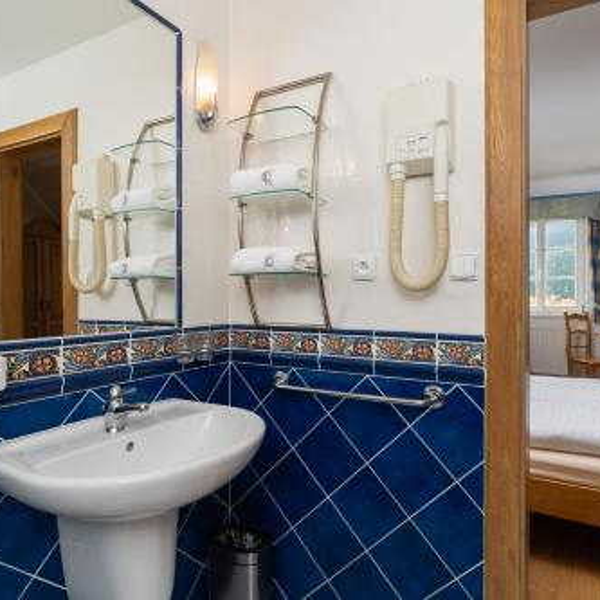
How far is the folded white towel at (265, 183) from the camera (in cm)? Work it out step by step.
Edges: (229, 184), (310, 178)
Physical size ≈ 23.7 cm
Size in the image = √((310 - 229)² + (184 - 178)²) = 81 px
Focal length ≈ 500 px
Depth = focal length · physical size / size in the image = 500 · 23.7 / 81 = 146.3 cm
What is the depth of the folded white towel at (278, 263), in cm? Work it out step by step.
Edges: (230, 261), (315, 259)
Physical size ≈ 24.5 cm
Size in the image = √((315 - 230)² + (261 - 259)²) = 85 px
Depth = focal length · physical size / size in the image = 500 · 24.5 / 85 = 144.1 cm
